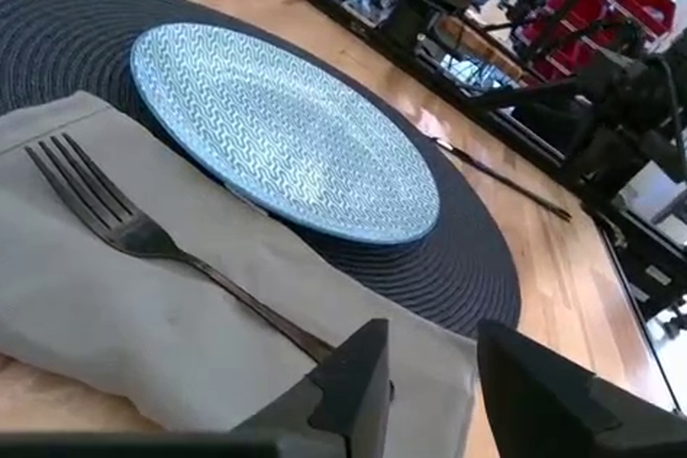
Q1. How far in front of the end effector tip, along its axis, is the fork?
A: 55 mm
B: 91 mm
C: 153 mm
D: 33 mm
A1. B

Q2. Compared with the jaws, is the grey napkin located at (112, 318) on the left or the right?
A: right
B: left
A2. B

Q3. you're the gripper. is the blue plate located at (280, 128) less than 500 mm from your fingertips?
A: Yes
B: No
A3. A

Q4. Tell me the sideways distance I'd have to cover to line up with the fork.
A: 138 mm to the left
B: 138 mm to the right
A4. A

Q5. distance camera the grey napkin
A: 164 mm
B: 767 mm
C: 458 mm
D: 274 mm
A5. A

